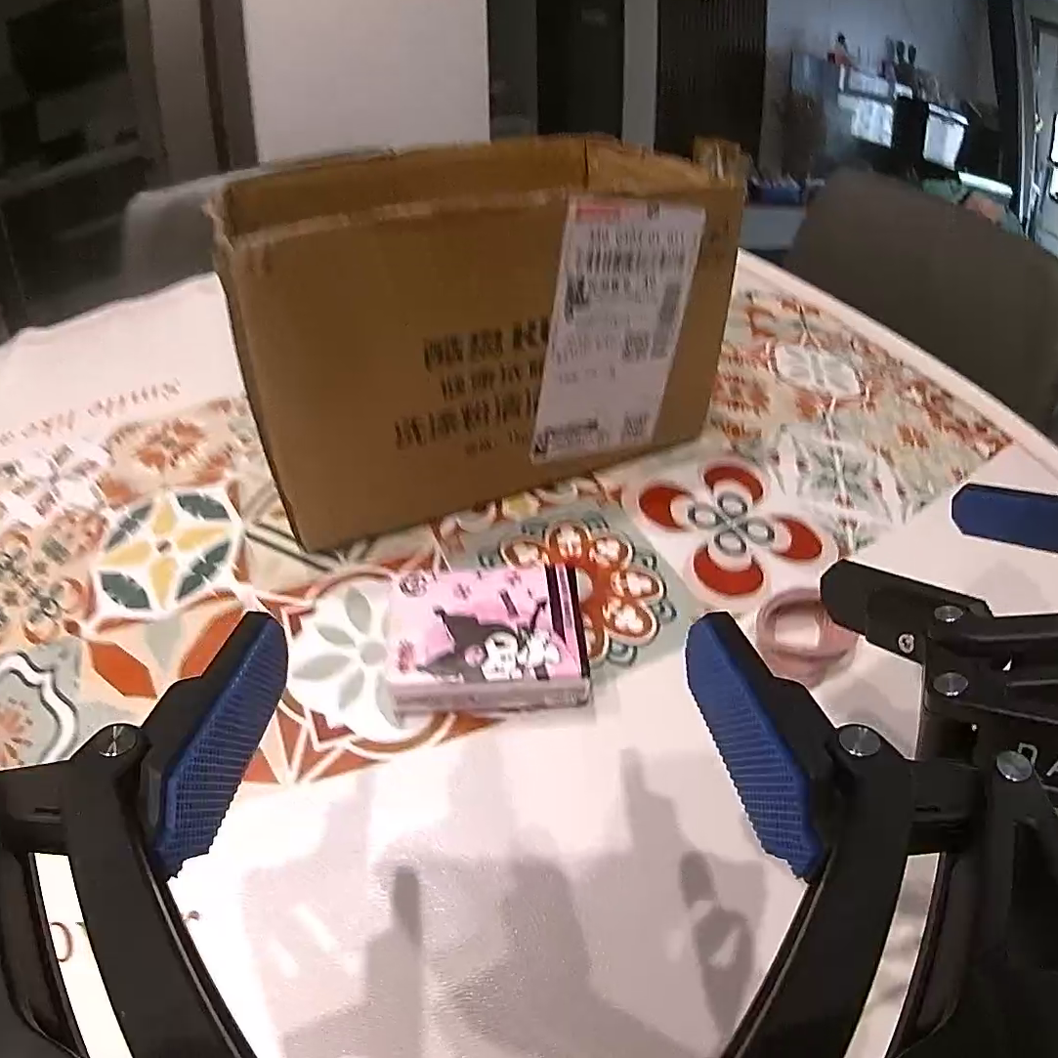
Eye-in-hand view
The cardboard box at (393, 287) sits 21.1 cm from the camera.
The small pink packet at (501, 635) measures 6.8 cm across.
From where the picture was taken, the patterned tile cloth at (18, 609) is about 24.0 cm away.
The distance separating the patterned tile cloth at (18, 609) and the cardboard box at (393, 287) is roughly 25.8 cm.
